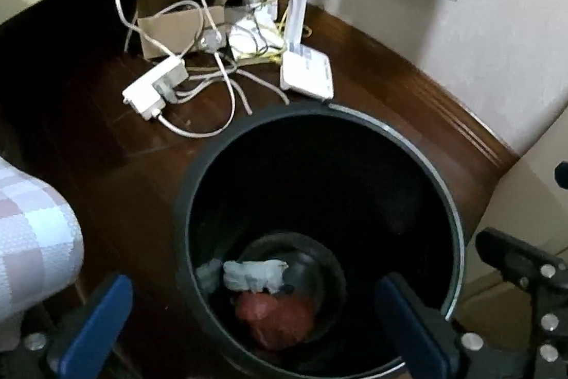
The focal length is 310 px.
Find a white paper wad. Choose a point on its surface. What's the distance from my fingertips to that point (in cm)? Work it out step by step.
Where the fingertips would meet: at (249, 269), depth ≈ 13.1 cm
White paper wad: at (255, 274), depth ≈ 40.4 cm
Forward = object depth − fingertip depth = 40.4 − 13.1 = 27.3 cm
Right of the fingertips ≈ 0.7 cm
Down from the fingertips ≈ 7.9 cm
Total distance = √(forward² + right² + down²) = √(27.3² + 0.7² + 7.9²) = 28.4 cm
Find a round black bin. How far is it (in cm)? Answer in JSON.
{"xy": [455, 228], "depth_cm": 22.8}
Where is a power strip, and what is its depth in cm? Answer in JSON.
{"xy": [156, 87], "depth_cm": 56.8}
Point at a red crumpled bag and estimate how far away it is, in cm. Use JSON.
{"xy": [278, 319], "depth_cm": 37.3}
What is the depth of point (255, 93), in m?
0.626
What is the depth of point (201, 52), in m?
0.671
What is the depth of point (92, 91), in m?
0.620
